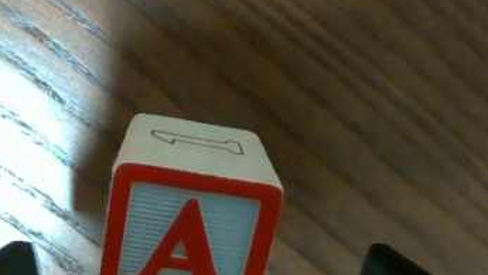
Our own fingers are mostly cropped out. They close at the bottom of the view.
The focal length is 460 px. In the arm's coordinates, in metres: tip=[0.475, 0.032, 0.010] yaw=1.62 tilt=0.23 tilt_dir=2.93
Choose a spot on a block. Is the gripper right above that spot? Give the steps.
Block: pixel (195, 194)
Spot straight below the gripper: (189, 267)
Error right in the picture ≈ 0.000 m
Error up in the picture ≈ 0.021 m
Picture right, in the arm's axes = (cos(yaw), sin(yaw)) = (cos(1.62), sin(1.62)) = (-0.049, 0.999)
Picture up, in the arm's axes = (-sin(yaw), cos(yaw)) = (-0.999, -0.049)
Move = error right · picture right + error up · picture up = 0.000 · (-0.049, 0.999) + 0.021 · (-0.999, -0.049) = (-0.021, -0.001) m
Target = tip + move = (0.475, 0.032) + (-0.021, -0.001) = (0.454, 0.031) m
Length of the move = √((-0.021)² + (-0.001)²) = 0.021 m
Lined up (within 0.02 m)? 0.021 ≥ 0.02, so no
